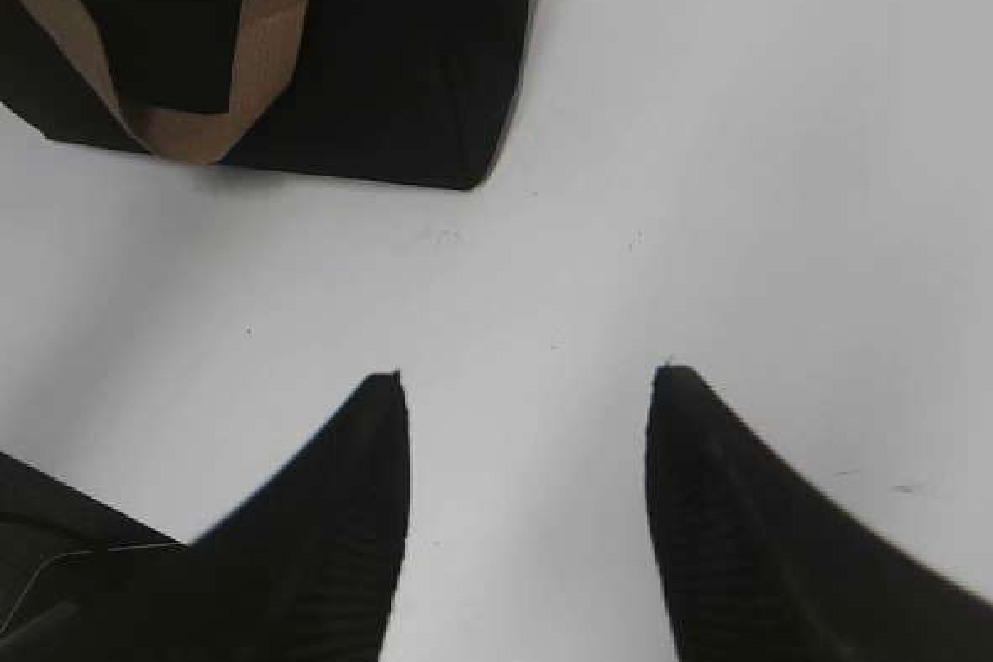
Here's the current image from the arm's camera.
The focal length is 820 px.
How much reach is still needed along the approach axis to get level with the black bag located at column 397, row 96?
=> 27.3 centimeters.
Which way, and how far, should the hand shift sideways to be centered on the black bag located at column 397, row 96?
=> Left by 5.6 centimeters.
